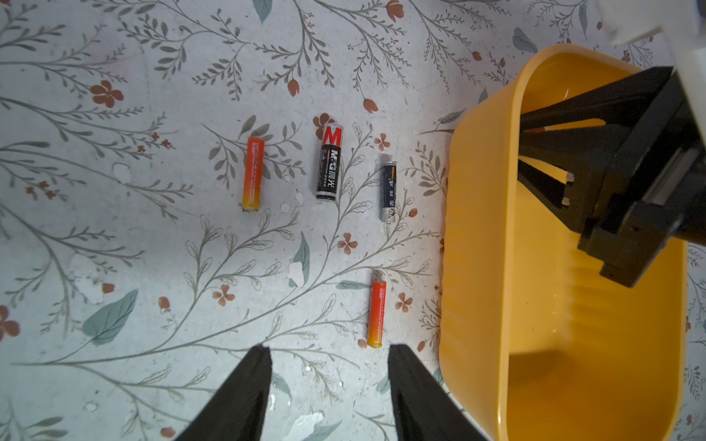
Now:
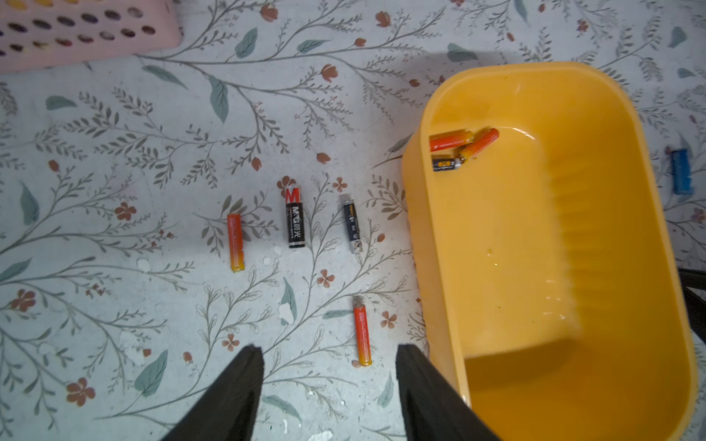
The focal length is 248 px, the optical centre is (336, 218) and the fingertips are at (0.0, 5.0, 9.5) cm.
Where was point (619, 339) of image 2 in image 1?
[606, 358]
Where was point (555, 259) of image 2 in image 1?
[562, 273]
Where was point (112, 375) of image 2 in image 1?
[51, 309]
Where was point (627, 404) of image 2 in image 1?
[614, 419]
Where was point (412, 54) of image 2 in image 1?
[480, 24]
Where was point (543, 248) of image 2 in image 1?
[557, 260]
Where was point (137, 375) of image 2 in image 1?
[89, 315]
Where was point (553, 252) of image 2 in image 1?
[563, 266]
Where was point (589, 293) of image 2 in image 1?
[587, 310]
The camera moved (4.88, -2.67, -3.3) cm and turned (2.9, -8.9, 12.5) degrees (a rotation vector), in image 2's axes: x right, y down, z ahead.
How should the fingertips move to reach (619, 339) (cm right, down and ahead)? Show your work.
Match in image 1: (606, 358)
Lens distortion: small
With the camera's turn undone = (606, 358) rotated by (-2.9, 8.9, -12.5) degrees = (754, 327)
Disparity in x = 754 − 619 = 135 px
Pixels from centre = 754 − 336 = 418 px
Depth = (focal length × move right − pixels from centre × move ahead) ÷ disparity = (248 × 4.88 − 418 × (-3.3)) ÷ 135 = (1210.24 − (-1379.4)) ÷ 135 = 2589.64 ÷ 135 = 19.2 cm
Right of the camera ≈ 22.0 cm
Down from the camera ≈ 8.8 cm
Offset = (right, down, depth) − fingertips = (22.0, 8.8, 19.2) − (0.0, 5.0, 9.5) = (22.0, 3.8, 9.7) cm
Is that point where the fingertips would close? no
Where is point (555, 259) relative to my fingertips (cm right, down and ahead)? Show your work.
Match in image 1: (562, 273)
Lens distortion: small
With the camera's turn undone = (562, 273) rotated by (-2.9, 8.9, -12.5) degrees = (657, 233)
Disparity in x = 657 − 555 = 102 px
Pixels from centre = 657 − 336 = 321 px
Depth = (focal length × move right − pixels from centre × move ahead) ÷ disparity = (248 × 4.88 − 321 × (-3.3)) ÷ 102 = (1210.24 − (-1059.3)) ÷ 102 = 2269.54 ÷ 102 = 22.3 cm
Right of the camera ≈ 19.8 cm
Down from the camera ≈ 3.5 cm
Offset = (right, down, depth) − fingertips = (19.8, 3.5, 22.3) − (0.0, 5.0, 9.5) = (19.8, -1.5, 12.8) cm
Is that point where the fingertips would close? no
